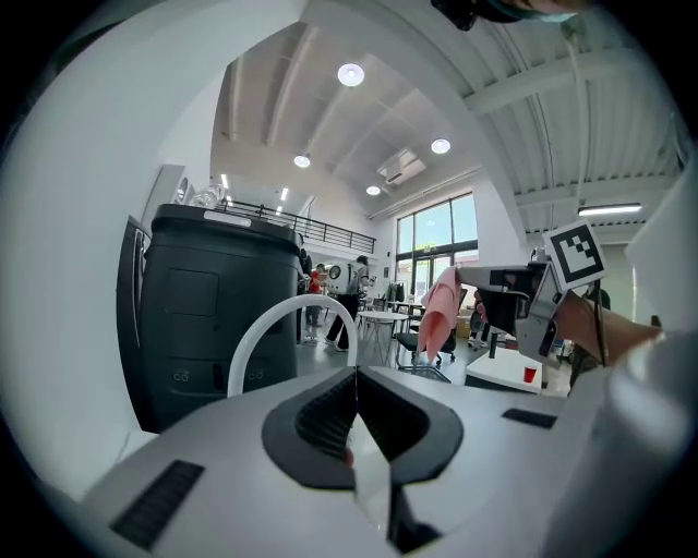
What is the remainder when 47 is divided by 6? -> The remainder when 47 is divided by 6 is 5.
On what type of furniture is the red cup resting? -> On a white table.
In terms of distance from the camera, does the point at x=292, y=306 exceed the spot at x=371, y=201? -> no
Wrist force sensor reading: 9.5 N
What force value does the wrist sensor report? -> The wrist sensor reports a force of 9.5 N.
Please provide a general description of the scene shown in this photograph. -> The photograph is a wide fisheye view of a bright indoor space with white walls, a high ceiling with round lights, and large windows. Black gripper jaws occupy the foreground, with a large dark appliance-like object on the left and a hand-held device bearing a black-and-white square marker, with a pink cloth beside it, on the right. Several people, tables and chairs are visible in the background.
